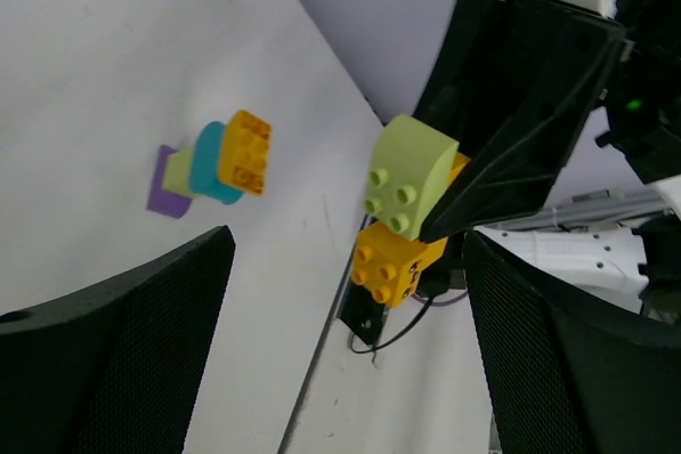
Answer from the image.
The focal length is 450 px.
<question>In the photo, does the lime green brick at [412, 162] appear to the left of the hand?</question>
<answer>No.</answer>
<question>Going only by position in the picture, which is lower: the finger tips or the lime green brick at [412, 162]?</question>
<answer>In the picture, the finger tips appear lower than the lime green brick at [412, 162].</answer>
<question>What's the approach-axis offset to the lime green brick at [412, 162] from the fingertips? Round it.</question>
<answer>The approach depth from the fingertips to the lime green brick at [412, 162] is about 0.04 metres.</answer>
